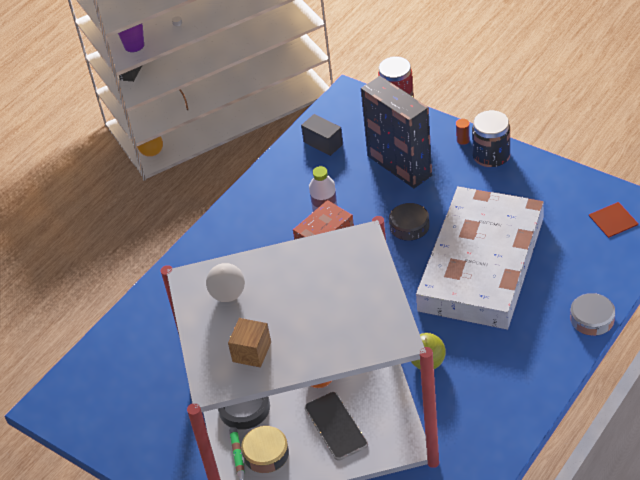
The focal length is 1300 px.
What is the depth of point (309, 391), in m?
2.49
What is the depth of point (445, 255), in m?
2.64
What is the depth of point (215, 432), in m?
2.44
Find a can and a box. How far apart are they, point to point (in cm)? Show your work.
Can: pixel (265, 449), depth ≈ 236.6 cm
Box: pixel (481, 257), depth ≈ 262.4 cm
Difference in the image plane ≈ 54.7 cm
Depth difference = 262.4 - 236.6 = 25.8 cm
Total distance = √(difference in the image plane² + depth difference²) = √(54.7² + 25.8²) = 60.5 cm
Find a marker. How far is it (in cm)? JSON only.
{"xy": [237, 452], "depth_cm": 239.1}
